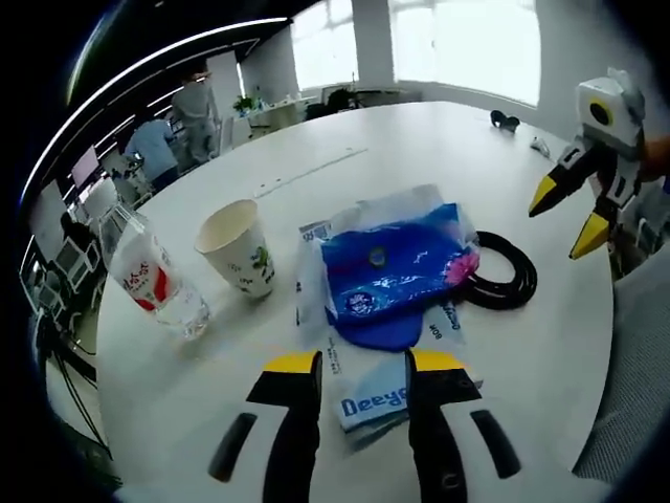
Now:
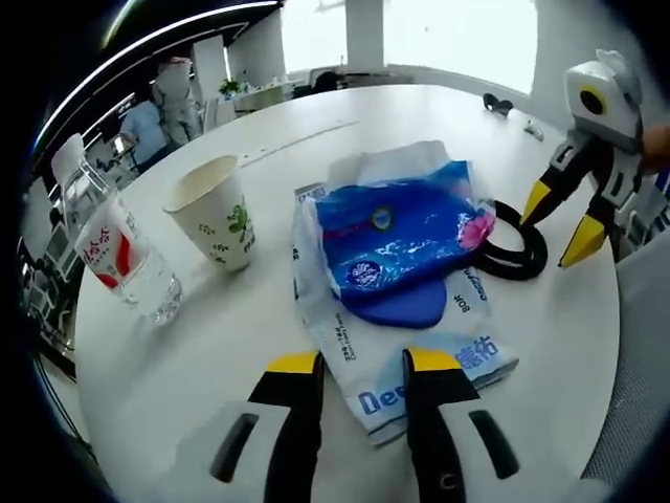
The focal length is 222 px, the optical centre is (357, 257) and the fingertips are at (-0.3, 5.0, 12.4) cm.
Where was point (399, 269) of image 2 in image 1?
[387, 300]
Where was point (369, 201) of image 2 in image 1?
[366, 243]
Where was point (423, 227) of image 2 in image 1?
[414, 264]
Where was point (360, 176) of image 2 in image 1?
[360, 219]
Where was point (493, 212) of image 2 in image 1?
[478, 250]
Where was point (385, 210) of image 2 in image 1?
[381, 249]
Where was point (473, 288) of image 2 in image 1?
[447, 319]
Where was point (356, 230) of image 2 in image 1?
[355, 265]
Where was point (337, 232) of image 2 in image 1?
[339, 267]
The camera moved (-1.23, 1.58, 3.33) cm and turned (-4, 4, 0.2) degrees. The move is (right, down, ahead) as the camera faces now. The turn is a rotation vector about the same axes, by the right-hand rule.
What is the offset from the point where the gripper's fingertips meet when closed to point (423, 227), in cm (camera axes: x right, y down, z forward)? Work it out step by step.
Match in image 1: (414, 264)
Lens distortion: small
Corrected for the turn = (414, 264) rotated by (4, -4, -0.2) degrees = (398, 248)
Shift in x = 398 - 423 = -25 px
Pixels from centre = 398 - 357 = 41 px
Depth = (focal length · move right - pixels from centre · move ahead) / shift = (222 · (-1.23) - 41 · 3.33) / (-25) = (-273.06 - 136.53) / (-25) = -409.59 / (-25) = 16.4 cm
Right of the camera ≈ 5.1 cm
Down from the camera ≈ -2.3 cm
Offset = (right, down, depth) - fingertips = (5.1, -2.3, 16.4) - (-0.3, 5.0, 12.4) = (5.4, -7.3, 4.0) cm
If I closed now, would that point be between the fingertips? no
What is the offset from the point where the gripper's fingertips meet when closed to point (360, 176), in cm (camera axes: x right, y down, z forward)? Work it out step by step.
Match in image 1: (360, 219)
Lens distortion: too large to triangulate
Depth ≈ 14.4 cm
Right of the camera ≈ 0.2 cm
Down from the camera ≈ -5.5 cm
Offset = (right, down, depth) - fingertips = (0.2, -5.5, 14.4) - (-0.3, 5.0, 12.4) = (0.5, -10.5, 2.0) cm
If I closed now, would that point be between the fingertips? no
